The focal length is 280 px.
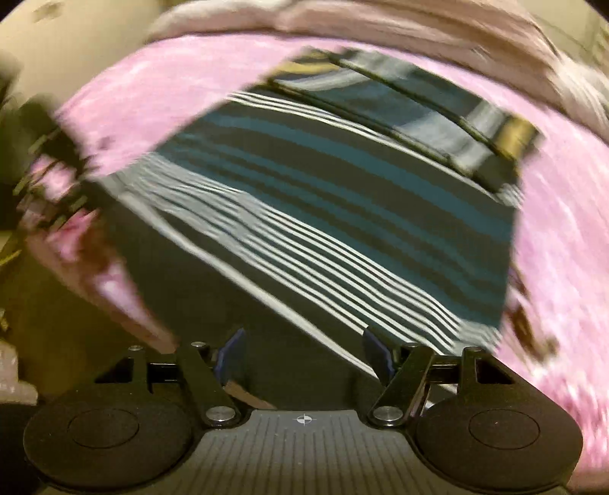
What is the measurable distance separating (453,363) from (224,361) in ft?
0.25

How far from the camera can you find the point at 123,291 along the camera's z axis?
24.5 cm

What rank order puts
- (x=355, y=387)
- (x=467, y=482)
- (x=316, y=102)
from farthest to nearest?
(x=316, y=102)
(x=355, y=387)
(x=467, y=482)

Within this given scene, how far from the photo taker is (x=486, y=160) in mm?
309

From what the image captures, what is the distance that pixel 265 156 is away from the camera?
1.046ft

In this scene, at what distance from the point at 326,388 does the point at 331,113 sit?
351mm

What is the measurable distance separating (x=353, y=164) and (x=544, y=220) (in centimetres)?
25.9

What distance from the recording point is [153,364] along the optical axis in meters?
0.08

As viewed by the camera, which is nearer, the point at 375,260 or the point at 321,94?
the point at 375,260

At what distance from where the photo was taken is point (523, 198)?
28.0cm

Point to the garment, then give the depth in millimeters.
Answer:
(342,213), 270 millimeters

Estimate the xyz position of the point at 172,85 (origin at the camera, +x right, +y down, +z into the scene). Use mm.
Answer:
(-275, -396, 490)

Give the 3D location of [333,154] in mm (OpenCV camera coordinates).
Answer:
(40, -132, 315)

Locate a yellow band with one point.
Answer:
(517, 133)

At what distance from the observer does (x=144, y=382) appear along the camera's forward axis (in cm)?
6.5

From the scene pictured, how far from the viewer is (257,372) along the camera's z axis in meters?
0.20

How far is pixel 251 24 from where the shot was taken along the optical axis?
64.3cm

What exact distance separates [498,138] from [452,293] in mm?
307

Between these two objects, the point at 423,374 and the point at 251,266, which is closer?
the point at 423,374
